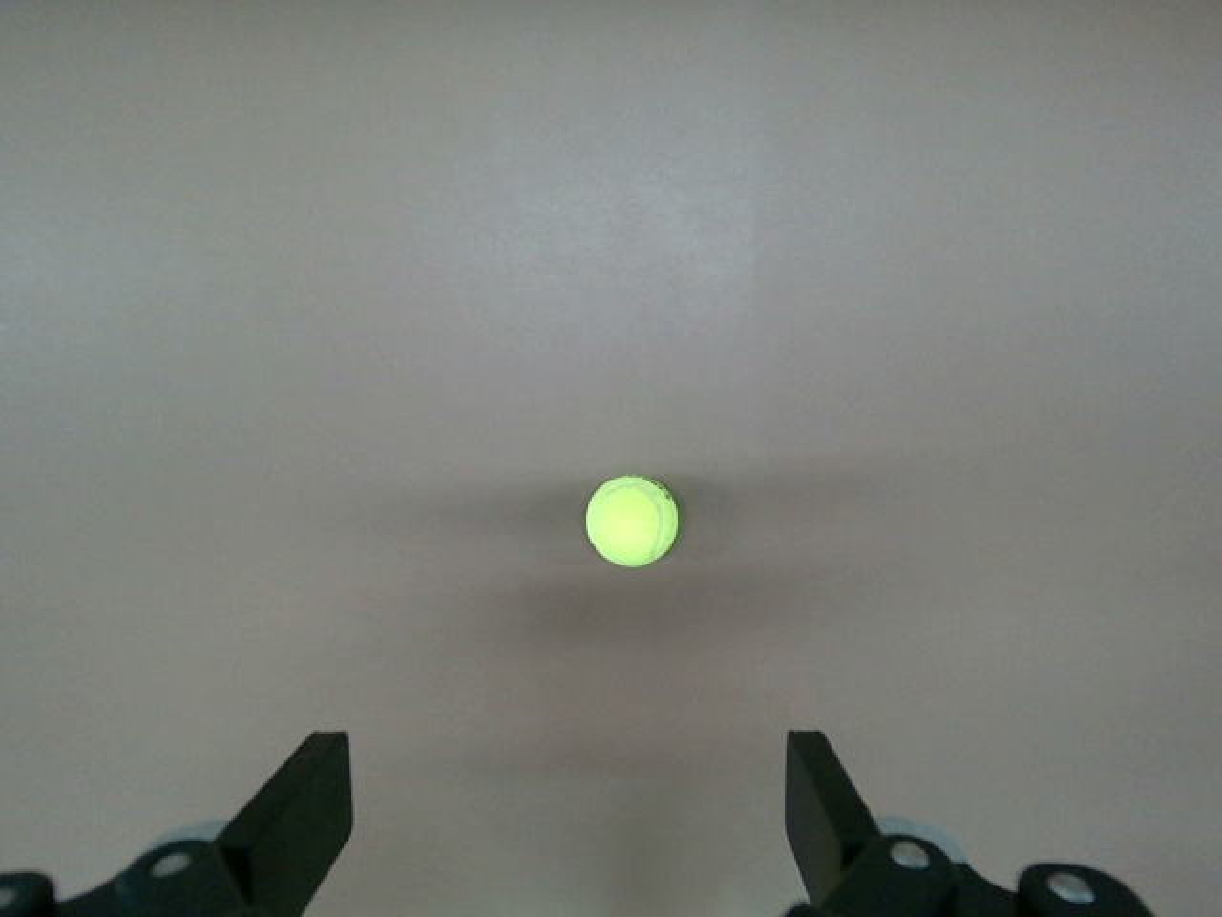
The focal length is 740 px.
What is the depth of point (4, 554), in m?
0.594
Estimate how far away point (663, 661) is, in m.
0.582
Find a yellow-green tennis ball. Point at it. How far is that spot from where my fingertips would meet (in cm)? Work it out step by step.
Where the fingertips would meet: pixel (570, 746), depth: about 16.4 cm
Yellow-green tennis ball: pixel (634, 514), depth: about 48.6 cm
Forward = object depth - fingertip depth = 48.6 - 16.4 = 32.2 cm
Right of the fingertips: about 2.2 cm
Down from the fingertips: about -3.1 cm
Total distance = sqrt(forward^2 + right^2 + down^2) = sqrt(32.2^2 + 2.2^2 + (-3.1)^2) = 32.4 cm
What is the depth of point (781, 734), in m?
0.586
